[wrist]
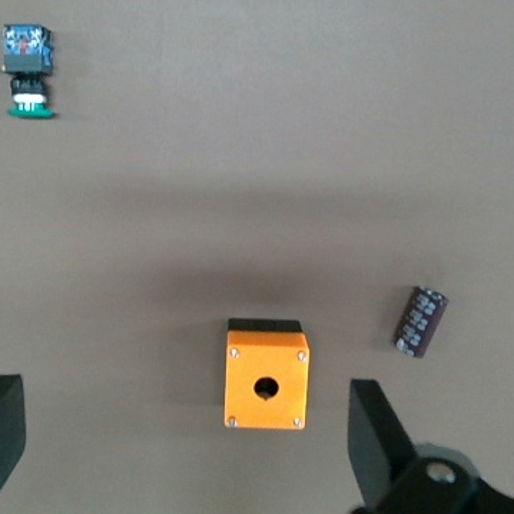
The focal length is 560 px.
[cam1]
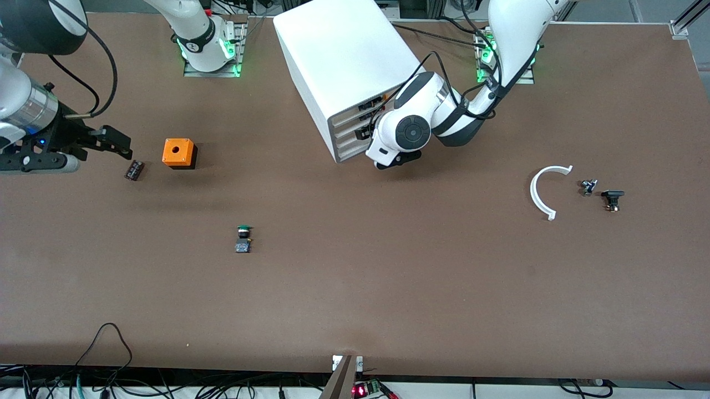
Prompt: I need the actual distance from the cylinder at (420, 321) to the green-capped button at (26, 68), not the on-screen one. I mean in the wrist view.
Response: 42.4 centimetres

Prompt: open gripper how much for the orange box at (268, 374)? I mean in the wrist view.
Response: 7.3 centimetres

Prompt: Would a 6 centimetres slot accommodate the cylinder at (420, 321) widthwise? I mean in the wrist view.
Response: yes

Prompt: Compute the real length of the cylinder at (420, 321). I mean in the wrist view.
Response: 6.7 centimetres

